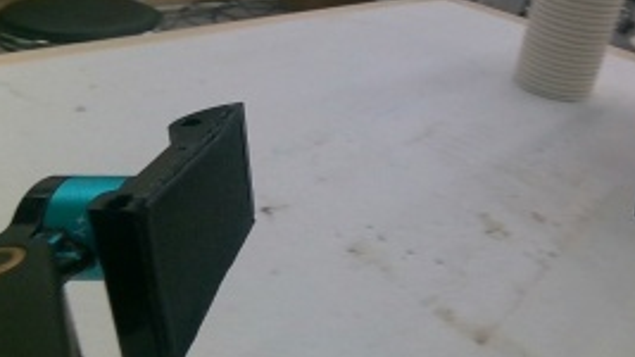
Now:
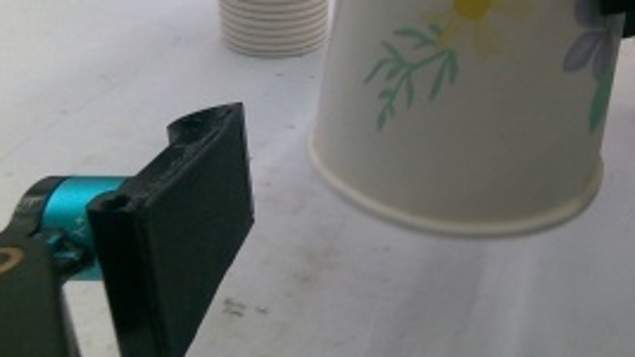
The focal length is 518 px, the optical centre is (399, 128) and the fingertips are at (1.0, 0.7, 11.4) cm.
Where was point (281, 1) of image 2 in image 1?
[572, 59]
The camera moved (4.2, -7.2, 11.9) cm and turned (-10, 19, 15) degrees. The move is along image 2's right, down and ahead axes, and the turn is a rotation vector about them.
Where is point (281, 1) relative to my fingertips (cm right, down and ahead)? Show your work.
Same point in image 1: (572, 59)
Lens distortion: small
Corrected for the turn = (572, 59) rotated by (10, -19, -15) degrees = (364, -51)
Parallax in x = 364 - 281 = 83 px
Pixels from centre = 364 - 399 = -35 px
Depth = (focal length * move right - pixels from centre * move ahead) / parallax = (518 * 4.2 - (-35) * 11.9) / 83 = (2175.6 - (-416.5)) / 83 = 2592.1 / 83 = 31.2 cm
Right of the camera = (x - centre x) * depth / focal length = (281 - 399) * 31.2 / 518 = -7.1 cm
Down from the camera = (y - centre y) * depth / focal length = (1 - 128) * 31.2 / 518 = -7.6 cm
From the fingertips = (right, down, depth) - fingertips = (-7.1, -7.6, 31.2) - (1.0, 0.7, 11.4) = (-8.1, -8.3, 19.8) cm
Would the fingertips close on that exact spot? no
